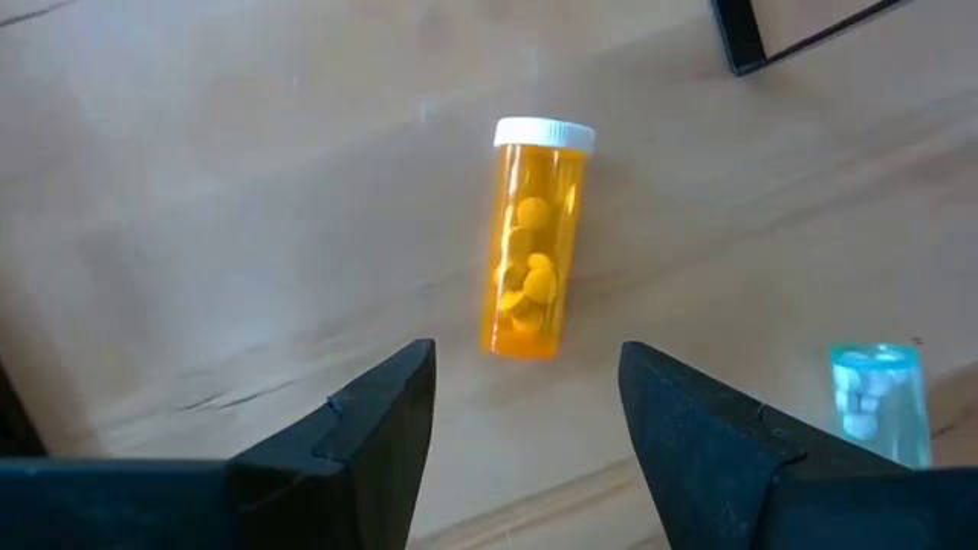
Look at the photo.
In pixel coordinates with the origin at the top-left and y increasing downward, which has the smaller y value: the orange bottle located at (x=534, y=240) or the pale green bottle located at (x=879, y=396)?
The orange bottle.
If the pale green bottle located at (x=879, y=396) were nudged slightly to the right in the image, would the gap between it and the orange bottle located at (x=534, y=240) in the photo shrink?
No.
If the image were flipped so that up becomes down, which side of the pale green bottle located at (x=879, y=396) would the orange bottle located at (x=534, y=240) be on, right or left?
Left.
